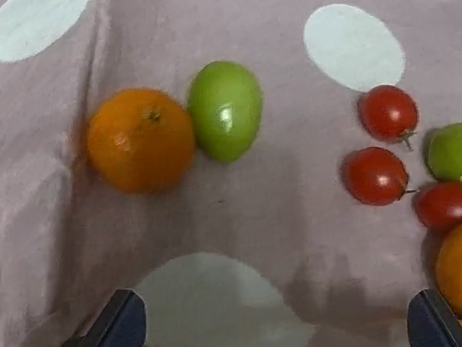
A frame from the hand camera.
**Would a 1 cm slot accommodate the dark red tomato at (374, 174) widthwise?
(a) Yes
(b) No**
(b)

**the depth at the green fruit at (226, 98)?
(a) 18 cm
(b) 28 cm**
(a)

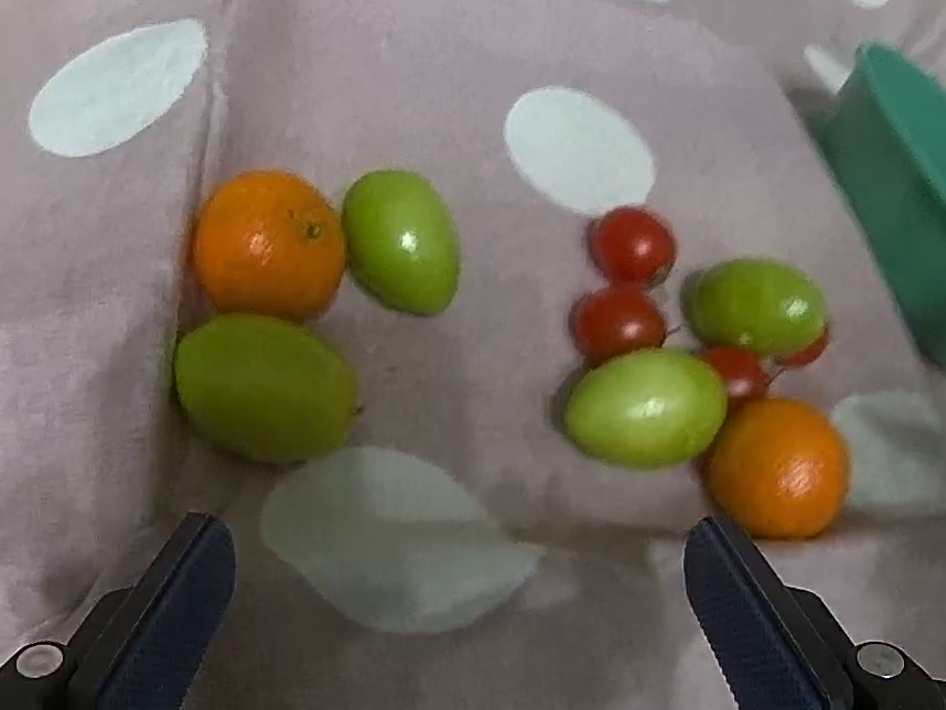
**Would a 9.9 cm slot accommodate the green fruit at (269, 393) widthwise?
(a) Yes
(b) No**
(a)

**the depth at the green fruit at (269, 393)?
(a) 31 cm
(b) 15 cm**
(b)

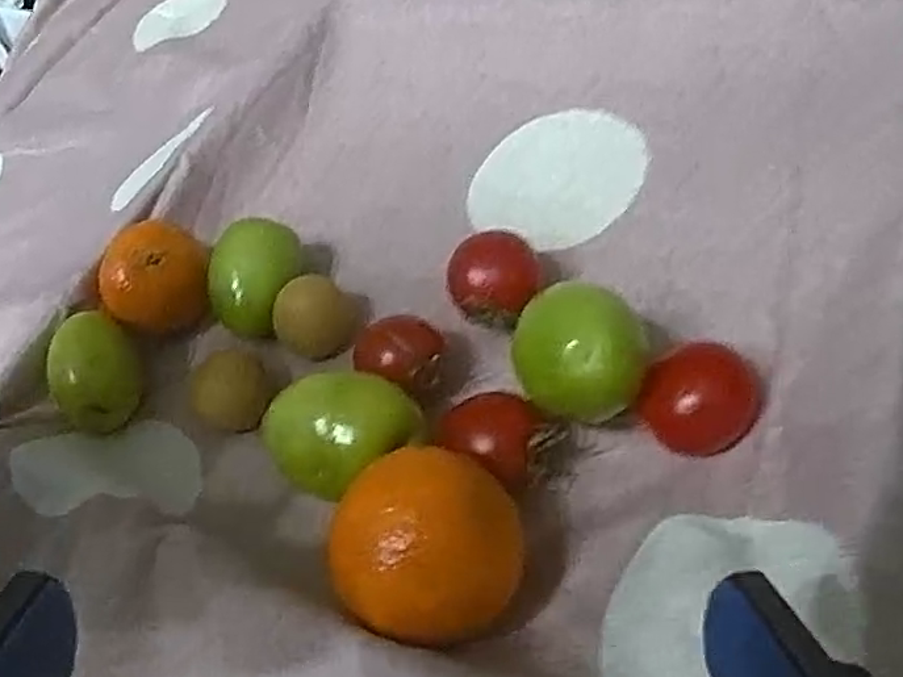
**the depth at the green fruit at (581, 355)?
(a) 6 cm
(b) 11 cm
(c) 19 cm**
(c)

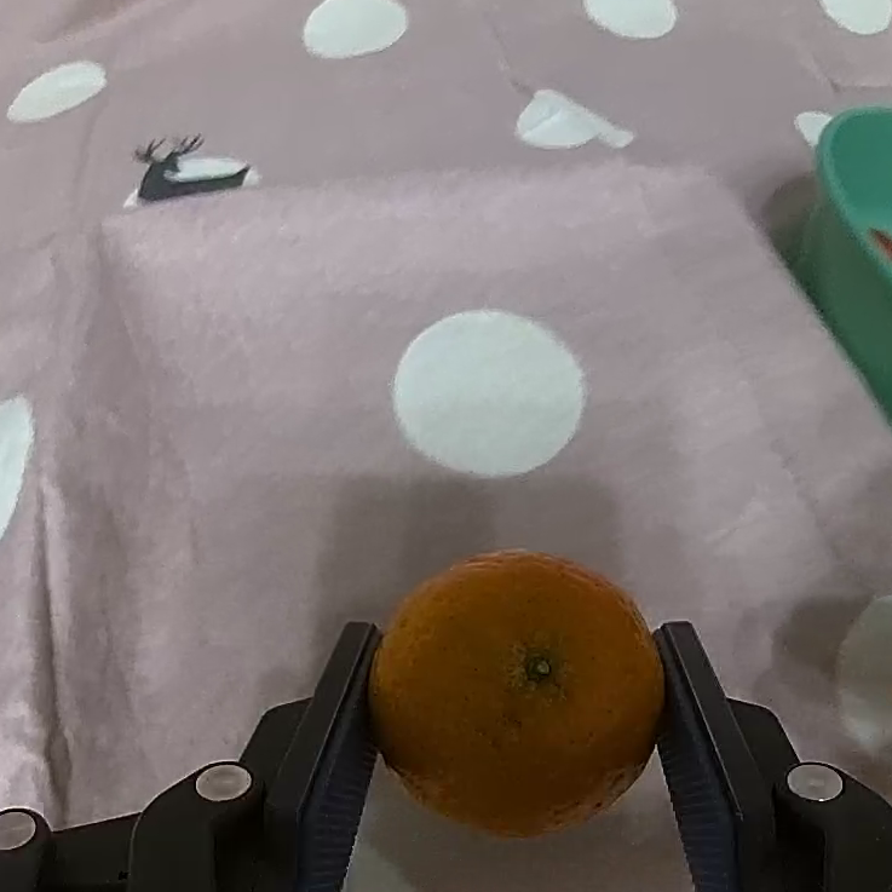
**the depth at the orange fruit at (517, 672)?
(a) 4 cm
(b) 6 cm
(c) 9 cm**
(c)

